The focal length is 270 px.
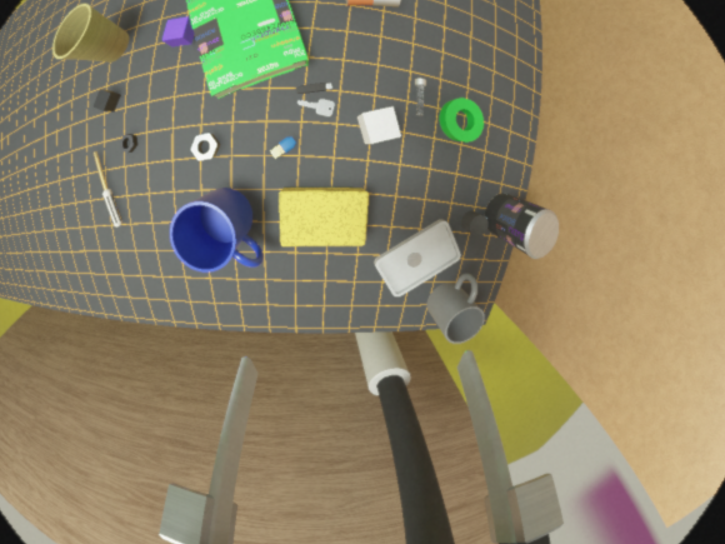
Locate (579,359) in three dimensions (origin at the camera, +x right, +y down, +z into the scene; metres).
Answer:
(0.403, 0.162, 0.358)

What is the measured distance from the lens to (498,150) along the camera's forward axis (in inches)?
13.98

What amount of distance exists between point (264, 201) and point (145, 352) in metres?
0.615

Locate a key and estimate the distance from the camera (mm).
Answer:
[320, 106], 288 mm

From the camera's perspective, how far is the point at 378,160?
0.337 metres

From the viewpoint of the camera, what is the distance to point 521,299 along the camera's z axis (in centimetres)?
53.4

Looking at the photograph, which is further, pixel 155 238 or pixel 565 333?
pixel 565 333

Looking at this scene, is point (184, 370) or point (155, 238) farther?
point (184, 370)

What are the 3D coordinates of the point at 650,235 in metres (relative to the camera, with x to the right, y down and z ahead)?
(0.436, -0.053, 0.226)

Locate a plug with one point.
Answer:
(284,146)

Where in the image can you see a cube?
(379, 125)

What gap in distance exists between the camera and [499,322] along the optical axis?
58.03 inches

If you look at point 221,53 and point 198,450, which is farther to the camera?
point 198,450

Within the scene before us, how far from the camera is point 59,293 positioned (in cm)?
29.9

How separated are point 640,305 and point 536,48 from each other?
0.459 m

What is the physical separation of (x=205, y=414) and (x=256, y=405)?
12.1cm

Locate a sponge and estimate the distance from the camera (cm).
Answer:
[323, 215], 31.8 cm

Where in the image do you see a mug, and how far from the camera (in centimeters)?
(211, 231), 33.2 centimeters

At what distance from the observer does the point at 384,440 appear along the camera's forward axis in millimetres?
470

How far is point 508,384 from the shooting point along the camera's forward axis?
1.882 meters

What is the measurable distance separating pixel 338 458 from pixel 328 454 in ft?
0.069

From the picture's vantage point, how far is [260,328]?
422 millimetres

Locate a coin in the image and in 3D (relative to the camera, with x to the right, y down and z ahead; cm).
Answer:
(414,259), at (8.1, -1.9, 40.9)
